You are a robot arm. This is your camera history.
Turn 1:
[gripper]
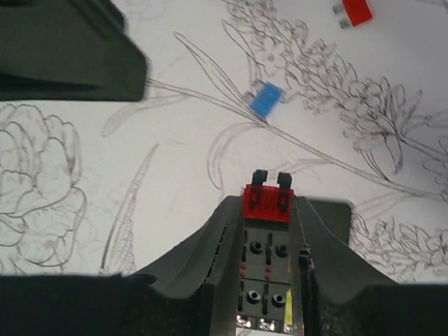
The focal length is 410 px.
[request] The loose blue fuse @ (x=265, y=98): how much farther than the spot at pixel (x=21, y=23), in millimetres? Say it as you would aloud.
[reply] one hundred forty-eight millimetres
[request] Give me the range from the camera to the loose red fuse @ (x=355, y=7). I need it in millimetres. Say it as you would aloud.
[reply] two hundred twenty-nine millimetres
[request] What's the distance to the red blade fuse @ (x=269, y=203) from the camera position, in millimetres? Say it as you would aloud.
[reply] one hundred forty-eight millimetres
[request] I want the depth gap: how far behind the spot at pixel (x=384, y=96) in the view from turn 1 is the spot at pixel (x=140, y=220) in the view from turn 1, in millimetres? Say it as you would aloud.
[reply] forty-eight millimetres
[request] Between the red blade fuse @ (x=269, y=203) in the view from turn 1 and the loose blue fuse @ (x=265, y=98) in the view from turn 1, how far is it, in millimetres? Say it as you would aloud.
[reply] one hundred fifteen millimetres
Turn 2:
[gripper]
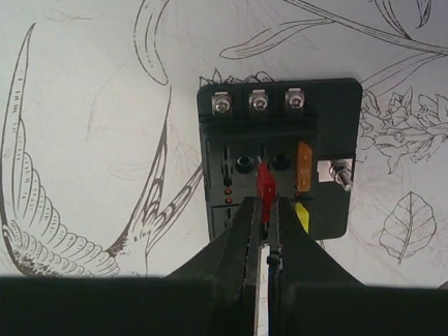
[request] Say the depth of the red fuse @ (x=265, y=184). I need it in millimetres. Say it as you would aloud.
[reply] one hundred thirty-eight millimetres
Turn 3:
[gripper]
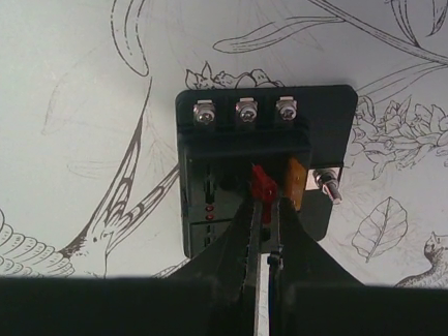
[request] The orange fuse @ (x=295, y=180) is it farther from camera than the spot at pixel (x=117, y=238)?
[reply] no
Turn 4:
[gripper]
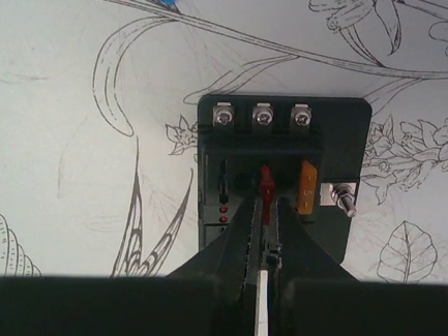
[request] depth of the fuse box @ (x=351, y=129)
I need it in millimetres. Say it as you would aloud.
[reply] one hundred sixty-three millimetres
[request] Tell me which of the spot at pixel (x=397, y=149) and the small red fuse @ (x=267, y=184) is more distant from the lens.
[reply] the spot at pixel (x=397, y=149)
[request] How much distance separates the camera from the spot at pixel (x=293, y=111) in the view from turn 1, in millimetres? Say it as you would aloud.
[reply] two hundred forty-six millimetres
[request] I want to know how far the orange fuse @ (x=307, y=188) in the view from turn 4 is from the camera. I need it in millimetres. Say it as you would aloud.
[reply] one hundred fifty-four millimetres
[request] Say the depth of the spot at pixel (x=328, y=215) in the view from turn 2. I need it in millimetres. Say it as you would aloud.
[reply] one hundred ninety-nine millimetres
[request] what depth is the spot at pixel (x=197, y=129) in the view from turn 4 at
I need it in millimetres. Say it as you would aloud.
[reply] one hundred sixty-six millimetres
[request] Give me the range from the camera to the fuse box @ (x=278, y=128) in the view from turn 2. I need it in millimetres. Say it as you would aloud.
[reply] one hundred sixty-one millimetres
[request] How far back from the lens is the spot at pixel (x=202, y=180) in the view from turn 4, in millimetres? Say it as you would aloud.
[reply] one hundred fifty-nine millimetres
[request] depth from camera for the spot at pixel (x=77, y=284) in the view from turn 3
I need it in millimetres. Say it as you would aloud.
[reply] thirty-six millimetres
